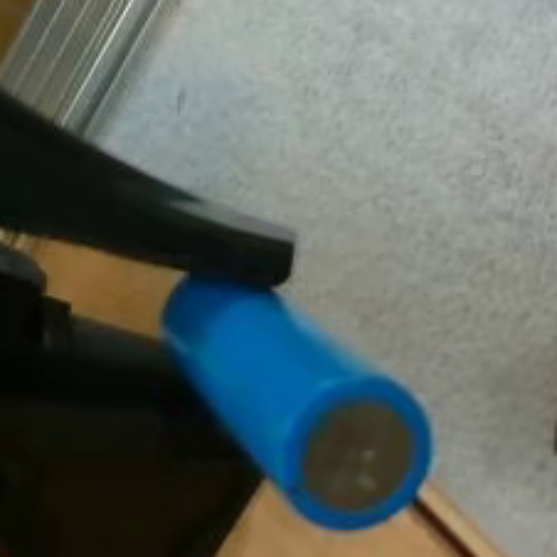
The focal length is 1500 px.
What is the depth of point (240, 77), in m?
0.62
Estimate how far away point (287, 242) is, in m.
0.21
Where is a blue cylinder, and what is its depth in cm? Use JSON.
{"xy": [292, 402], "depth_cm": 17.0}
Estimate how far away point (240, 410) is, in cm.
18.2
